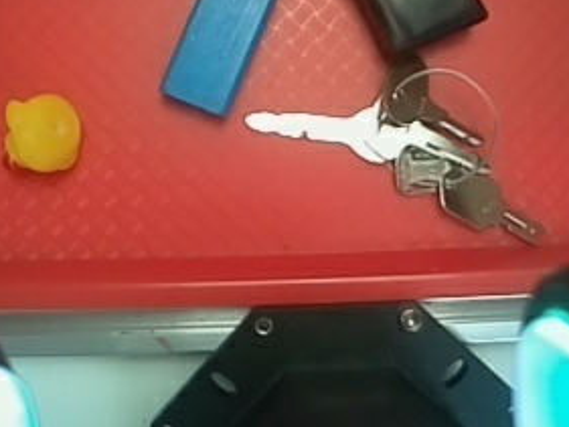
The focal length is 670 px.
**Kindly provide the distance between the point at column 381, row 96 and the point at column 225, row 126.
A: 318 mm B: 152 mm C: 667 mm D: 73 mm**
D: 73 mm

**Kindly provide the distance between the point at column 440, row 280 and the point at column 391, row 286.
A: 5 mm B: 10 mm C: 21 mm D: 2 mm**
C: 21 mm

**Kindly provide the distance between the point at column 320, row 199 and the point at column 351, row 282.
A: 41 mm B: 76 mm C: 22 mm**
A: 41 mm

